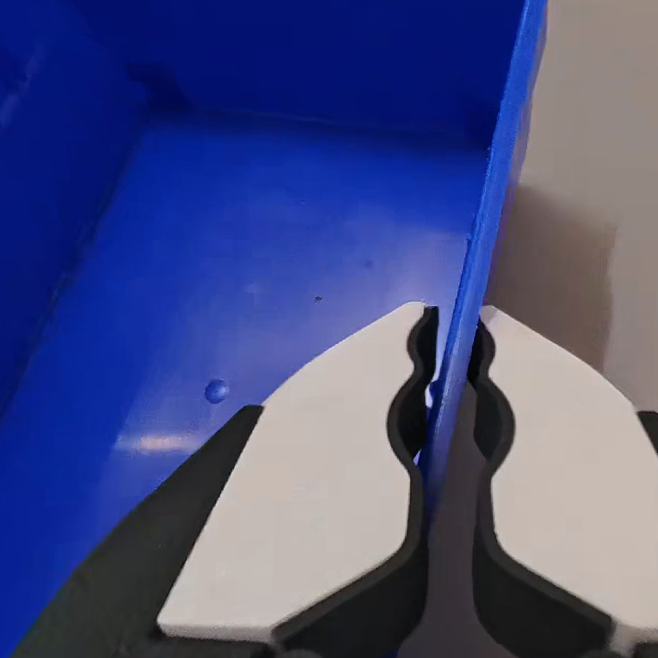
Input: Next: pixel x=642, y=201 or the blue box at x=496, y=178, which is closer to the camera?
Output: blue box at x=496, y=178
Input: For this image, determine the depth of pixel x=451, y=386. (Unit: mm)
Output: 112
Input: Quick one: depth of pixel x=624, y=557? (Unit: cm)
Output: 6.4
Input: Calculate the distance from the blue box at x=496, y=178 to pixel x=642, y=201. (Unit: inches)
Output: 6.3
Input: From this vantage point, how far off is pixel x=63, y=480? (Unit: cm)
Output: 24.5
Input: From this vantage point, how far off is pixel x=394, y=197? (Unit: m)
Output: 0.244
